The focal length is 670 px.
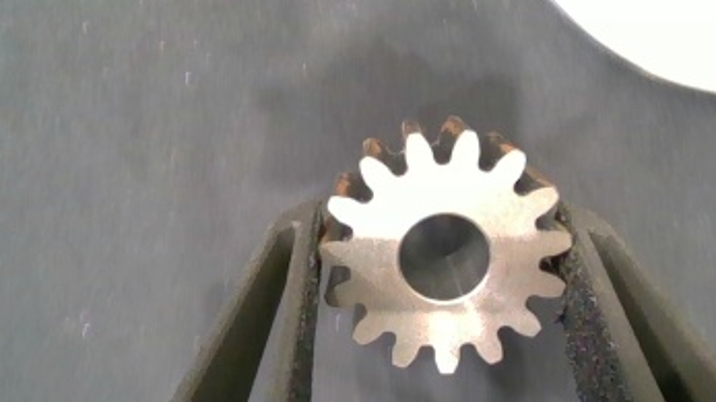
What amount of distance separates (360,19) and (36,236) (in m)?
0.092

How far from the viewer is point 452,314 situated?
0.116 metres

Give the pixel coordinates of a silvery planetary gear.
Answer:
(442, 277)

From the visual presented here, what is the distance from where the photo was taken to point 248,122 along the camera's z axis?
0.156m

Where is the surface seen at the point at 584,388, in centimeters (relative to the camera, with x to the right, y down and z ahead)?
(3.4, 2.8, 9.7)

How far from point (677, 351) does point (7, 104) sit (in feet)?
0.482

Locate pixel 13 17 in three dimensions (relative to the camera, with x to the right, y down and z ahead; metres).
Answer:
(-0.076, -0.041, 0.153)

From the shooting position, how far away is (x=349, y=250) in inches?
4.53

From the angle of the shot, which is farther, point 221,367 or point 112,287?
point 112,287

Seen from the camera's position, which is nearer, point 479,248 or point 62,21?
point 479,248

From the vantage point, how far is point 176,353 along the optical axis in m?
0.165

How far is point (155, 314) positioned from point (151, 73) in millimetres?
57

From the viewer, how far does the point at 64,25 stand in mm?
153

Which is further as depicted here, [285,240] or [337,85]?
[337,85]

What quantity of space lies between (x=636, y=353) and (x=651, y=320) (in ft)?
0.034

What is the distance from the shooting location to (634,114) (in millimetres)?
156

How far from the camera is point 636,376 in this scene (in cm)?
8.1

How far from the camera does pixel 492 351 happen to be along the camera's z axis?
0.387 feet
